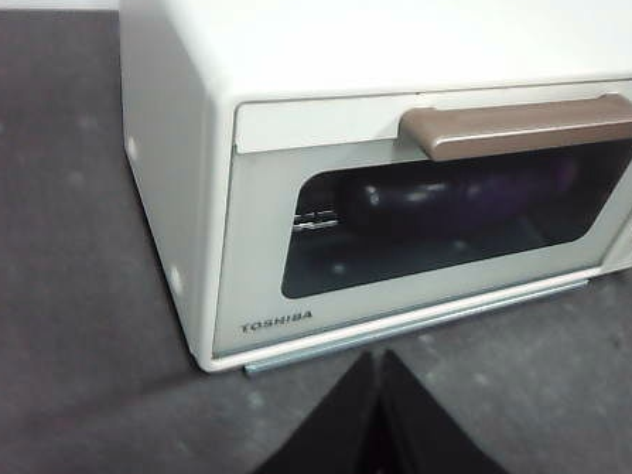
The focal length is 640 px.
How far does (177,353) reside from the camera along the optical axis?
0.403 metres

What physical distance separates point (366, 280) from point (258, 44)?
153 mm

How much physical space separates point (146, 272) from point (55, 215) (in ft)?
0.275

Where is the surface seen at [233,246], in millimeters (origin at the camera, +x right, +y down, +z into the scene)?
(-38, 5, 306)

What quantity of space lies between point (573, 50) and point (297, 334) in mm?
220

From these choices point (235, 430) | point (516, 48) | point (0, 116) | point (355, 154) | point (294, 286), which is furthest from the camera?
point (0, 116)

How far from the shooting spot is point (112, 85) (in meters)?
0.608

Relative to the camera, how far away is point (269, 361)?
383 millimetres

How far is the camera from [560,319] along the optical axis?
1.562 ft

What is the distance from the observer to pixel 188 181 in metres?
0.306

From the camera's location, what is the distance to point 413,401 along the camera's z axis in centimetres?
9.7

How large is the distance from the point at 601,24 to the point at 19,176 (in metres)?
0.416

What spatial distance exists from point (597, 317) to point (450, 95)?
285 millimetres

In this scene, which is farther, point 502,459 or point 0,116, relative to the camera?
point 0,116

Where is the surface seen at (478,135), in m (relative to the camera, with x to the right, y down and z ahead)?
(0.070, -0.044, 0.271)

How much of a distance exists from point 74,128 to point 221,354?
286 mm

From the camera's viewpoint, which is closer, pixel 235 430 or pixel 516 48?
pixel 516 48

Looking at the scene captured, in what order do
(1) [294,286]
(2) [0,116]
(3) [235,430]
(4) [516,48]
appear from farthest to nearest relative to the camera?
(2) [0,116]
(3) [235,430]
(1) [294,286]
(4) [516,48]

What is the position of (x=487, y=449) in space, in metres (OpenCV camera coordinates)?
(0.103, 0.128, 0.385)

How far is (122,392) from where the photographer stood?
0.379 metres

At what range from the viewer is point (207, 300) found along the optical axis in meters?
0.328

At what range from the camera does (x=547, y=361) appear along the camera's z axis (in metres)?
0.443

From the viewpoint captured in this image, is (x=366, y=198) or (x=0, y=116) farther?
(x=0, y=116)
